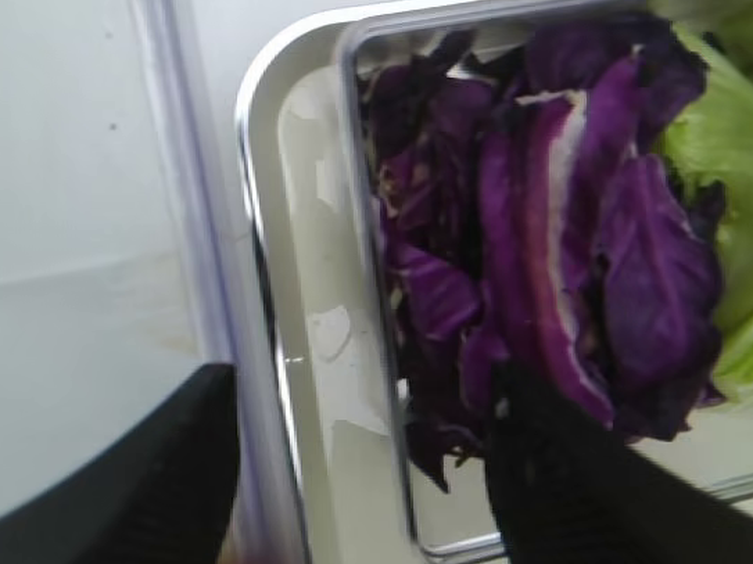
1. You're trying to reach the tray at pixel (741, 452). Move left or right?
right
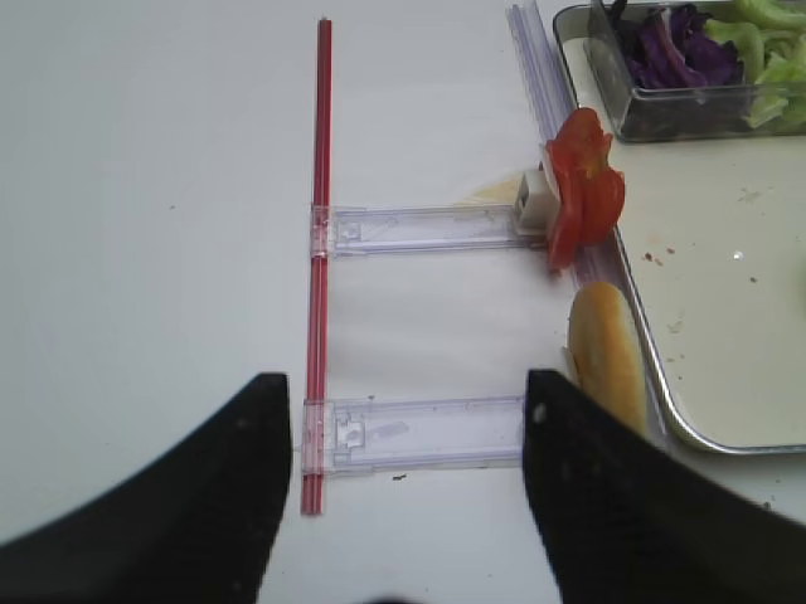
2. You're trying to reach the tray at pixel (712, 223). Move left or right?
right
